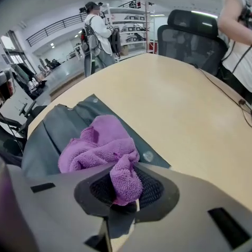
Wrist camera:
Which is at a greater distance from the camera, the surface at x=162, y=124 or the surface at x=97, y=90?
the surface at x=97, y=90

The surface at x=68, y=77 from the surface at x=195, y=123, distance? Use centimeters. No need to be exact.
316 cm

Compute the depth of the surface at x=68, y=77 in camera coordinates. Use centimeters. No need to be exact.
202 cm

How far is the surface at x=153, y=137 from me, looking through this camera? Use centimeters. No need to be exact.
17 cm

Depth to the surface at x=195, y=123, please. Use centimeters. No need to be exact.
17 cm

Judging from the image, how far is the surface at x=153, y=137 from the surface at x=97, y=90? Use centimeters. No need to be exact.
28 cm

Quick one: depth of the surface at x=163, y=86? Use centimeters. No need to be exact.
26 cm

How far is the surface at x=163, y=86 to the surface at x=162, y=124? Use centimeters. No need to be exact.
17 cm

